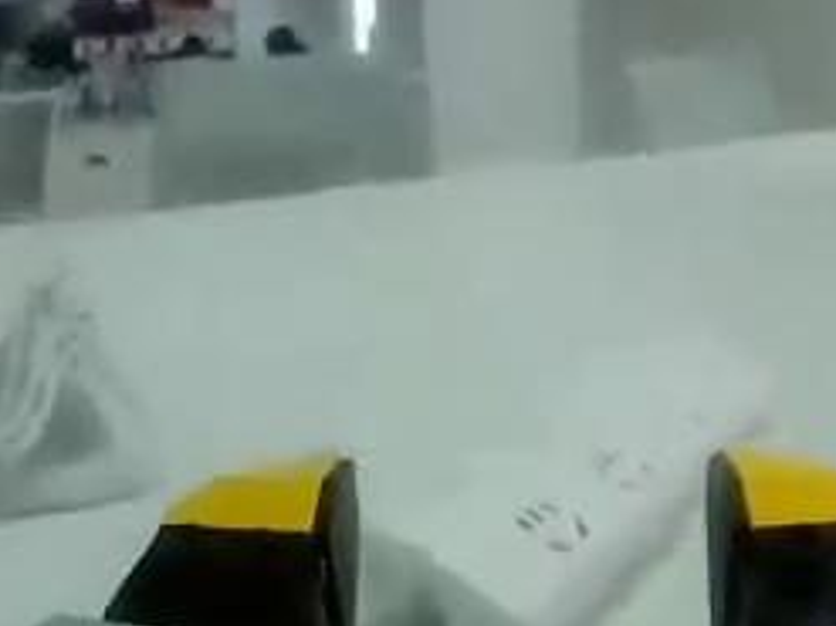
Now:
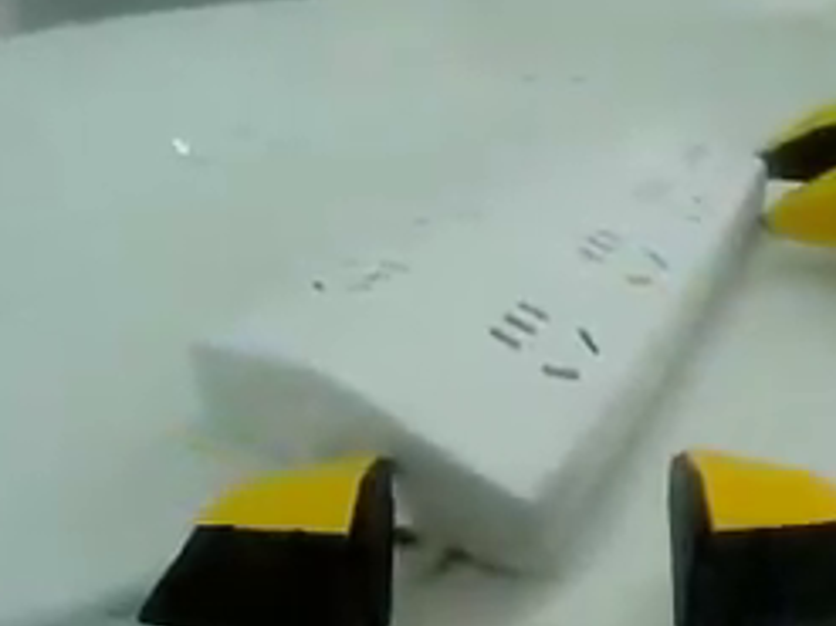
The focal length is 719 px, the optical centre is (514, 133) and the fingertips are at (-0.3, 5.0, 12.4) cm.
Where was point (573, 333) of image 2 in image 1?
[572, 523]
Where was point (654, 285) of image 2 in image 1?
[639, 490]
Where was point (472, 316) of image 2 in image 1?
[505, 507]
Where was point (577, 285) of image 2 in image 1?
[583, 480]
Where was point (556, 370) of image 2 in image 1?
[557, 545]
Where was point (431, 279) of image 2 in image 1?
[486, 472]
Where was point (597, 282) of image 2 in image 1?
[601, 485]
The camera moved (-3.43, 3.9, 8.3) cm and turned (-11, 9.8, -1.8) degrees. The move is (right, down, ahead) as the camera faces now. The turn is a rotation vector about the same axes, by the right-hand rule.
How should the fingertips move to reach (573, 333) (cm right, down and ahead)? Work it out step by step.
In image 1: (572, 523)
Lens distortion: large, but it mostly cancels out here
Without the rotation = (572, 523) rotated by (11, -9.8, 1.8) degrees = (439, 359)
Disparity in x = 439 - 573 = -134 px
Pixels from centre = 439 - 514 = -75 px
Depth = (focal length * move right - pixels from centre * move ahead) / disparity = (719 * (-3.43) - (-75) * 8.3) / (-134) = (-2466.17 - (-622.5)) / (-134) = -1843.67 / (-134) = 13.8 cm
Right of the camera = (x - centre x) * depth / focal length = (573 - 514) * 13.8 / 719 = 1.1 cm
Down from the camera = (y - centre y) * depth / focal length = (333 - 133) * 13.8 / 719 = 3.8 cm
From the fingertips = (right, down, depth) - fingertips = (1.1, 3.8, 13.8) - (-0.3, 5.0, 12.4) = (1.4, -1.2, 1.4) cm
Between the fingers? maybe
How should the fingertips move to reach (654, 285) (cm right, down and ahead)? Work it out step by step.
In image 1: (639, 490)
Lens distortion: large, but it mostly cancels out here
Without the rotation = (639, 490) rotated by (11, -9.8, 1.8) degrees = (502, 329)
Disparity in x = 502 - 654 = -152 px
Pixels from centre = 502 - 514 = -12 px
Depth = (focal length * move right - pixels from centre * move ahead) / disparity = (719 * (-3.43) - (-12) * 8.3) / (-152) = (-2466.17 - (-99.6)) / (-152) = -2366.57 / (-152) = 15.6 cm
Right of the camera = (x - centre x) * depth / focal length = (654 - 514) * 15.6 / 719 = 3.0 cm
Down from the camera = (y - centre y) * depth / focal length = (285 - 133) * 15.6 / 719 = 3.3 cm
From the fingertips = (right, down, depth) - fingertips = (3.0, 3.3, 15.6) - (-0.3, 5.0, 12.4) = (3.3, -1.7, 3.2) cm
Between the fingers? no
